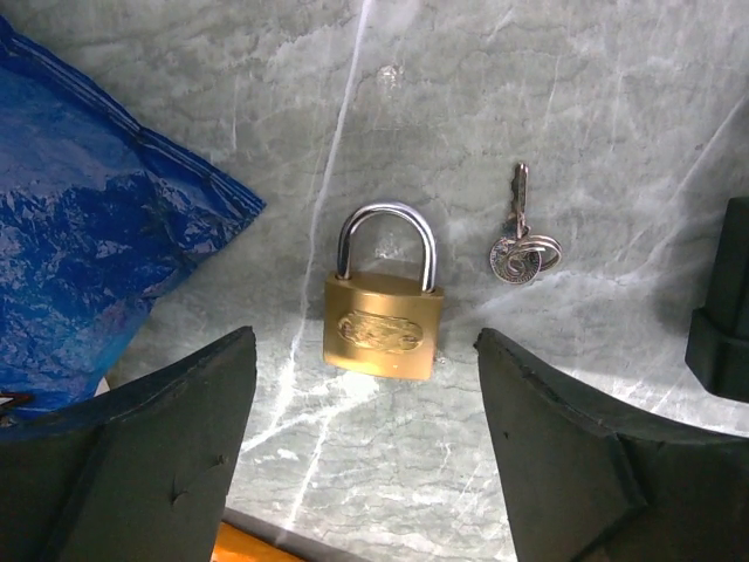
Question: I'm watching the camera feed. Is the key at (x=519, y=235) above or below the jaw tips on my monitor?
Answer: above

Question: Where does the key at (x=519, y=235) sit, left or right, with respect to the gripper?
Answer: right

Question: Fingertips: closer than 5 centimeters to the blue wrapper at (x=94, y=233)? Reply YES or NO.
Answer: NO

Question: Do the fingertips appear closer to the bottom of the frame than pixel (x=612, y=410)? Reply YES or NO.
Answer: NO

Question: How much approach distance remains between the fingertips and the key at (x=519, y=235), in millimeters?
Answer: 14 millimeters

